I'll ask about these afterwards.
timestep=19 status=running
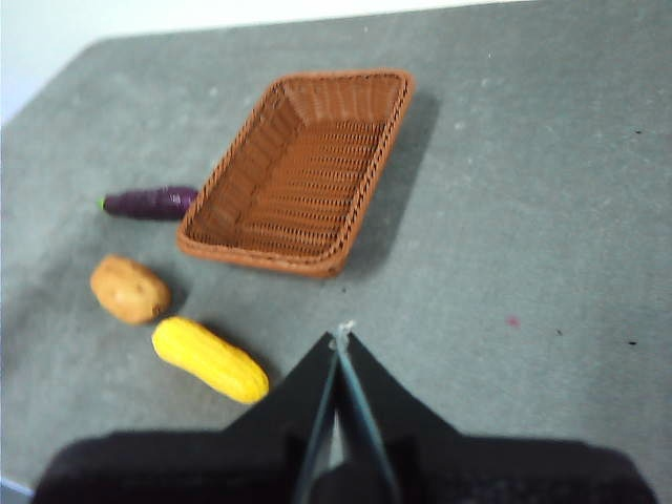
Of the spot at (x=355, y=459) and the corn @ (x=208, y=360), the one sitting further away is the corn @ (x=208, y=360).
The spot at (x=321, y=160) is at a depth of 58 cm.
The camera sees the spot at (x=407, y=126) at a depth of 58 cm.
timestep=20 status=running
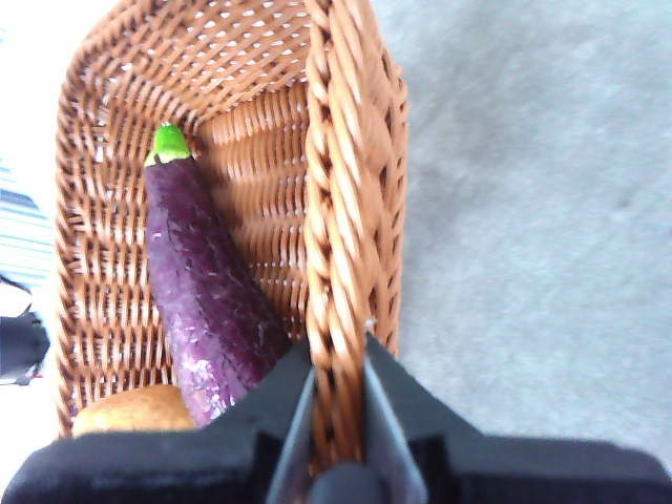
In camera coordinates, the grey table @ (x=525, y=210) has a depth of 25 cm.
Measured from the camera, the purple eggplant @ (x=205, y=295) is 20 cm away.
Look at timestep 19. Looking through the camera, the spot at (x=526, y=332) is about 40 cm away.
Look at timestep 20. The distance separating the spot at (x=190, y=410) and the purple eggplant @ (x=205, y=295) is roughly 4 cm.
